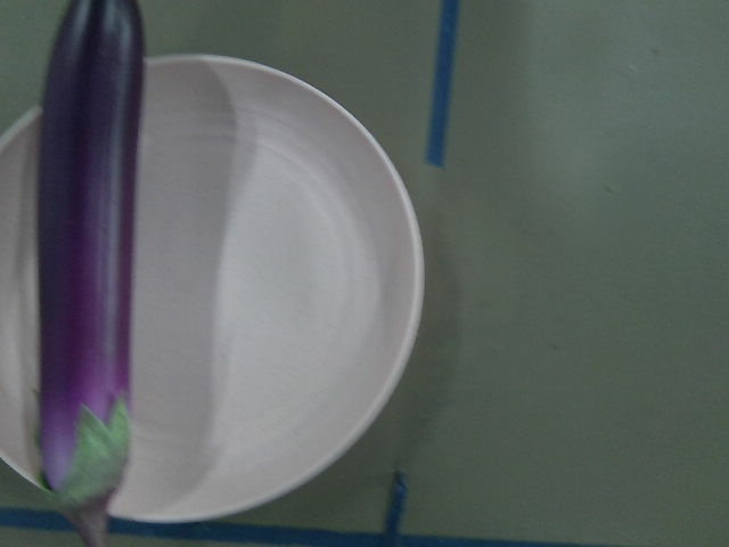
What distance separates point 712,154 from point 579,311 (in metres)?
0.119

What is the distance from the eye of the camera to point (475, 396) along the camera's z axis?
11.11 inches

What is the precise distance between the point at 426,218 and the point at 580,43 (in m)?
0.134

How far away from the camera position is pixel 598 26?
0.299 m

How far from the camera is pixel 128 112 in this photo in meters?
0.237

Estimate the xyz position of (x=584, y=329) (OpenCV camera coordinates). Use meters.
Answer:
(0.120, 0.029, 0.288)

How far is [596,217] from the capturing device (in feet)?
0.959

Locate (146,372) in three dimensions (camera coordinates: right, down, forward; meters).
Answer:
(-0.111, 0.048, 0.268)

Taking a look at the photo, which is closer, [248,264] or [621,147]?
[248,264]

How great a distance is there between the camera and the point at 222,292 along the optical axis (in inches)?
10.74

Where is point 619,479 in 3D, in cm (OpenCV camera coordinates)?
(13.7, 10.9, 28.5)

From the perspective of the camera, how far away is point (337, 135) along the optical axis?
26.5 centimetres

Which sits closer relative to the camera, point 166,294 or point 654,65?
point 166,294

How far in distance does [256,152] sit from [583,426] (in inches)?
8.97

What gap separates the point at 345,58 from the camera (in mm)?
289

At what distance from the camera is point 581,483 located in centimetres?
28.4

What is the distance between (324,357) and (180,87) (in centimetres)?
15.3

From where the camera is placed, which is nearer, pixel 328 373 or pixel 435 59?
pixel 328 373

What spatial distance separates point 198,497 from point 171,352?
7.1 centimetres

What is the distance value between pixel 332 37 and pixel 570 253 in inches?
6.92

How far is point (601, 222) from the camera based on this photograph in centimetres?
29.2
